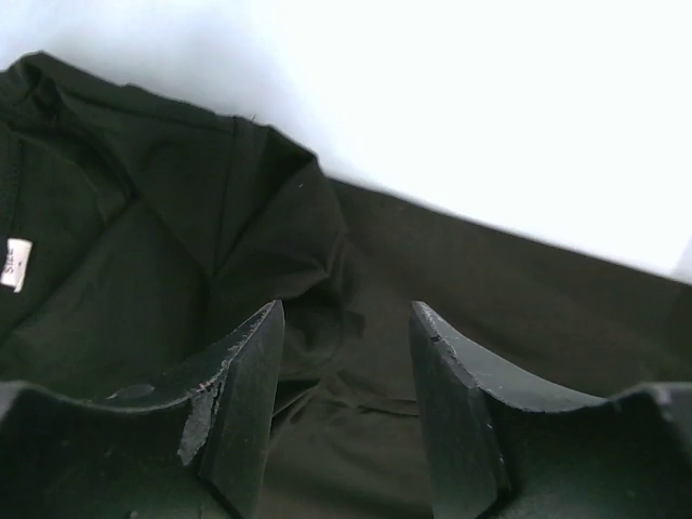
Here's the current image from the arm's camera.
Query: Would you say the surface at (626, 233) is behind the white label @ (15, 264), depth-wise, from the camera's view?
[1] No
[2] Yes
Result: [2] Yes
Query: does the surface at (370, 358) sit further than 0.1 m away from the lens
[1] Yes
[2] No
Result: [1] Yes
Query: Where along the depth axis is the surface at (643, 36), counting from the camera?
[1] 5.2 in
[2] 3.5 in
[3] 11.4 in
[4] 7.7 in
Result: [3] 11.4 in
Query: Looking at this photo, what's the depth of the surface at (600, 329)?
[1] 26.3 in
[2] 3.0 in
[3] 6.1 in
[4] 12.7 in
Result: [4] 12.7 in
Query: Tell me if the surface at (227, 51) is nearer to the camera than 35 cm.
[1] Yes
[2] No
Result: [1] Yes
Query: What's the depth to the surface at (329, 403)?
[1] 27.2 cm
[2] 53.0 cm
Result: [1] 27.2 cm
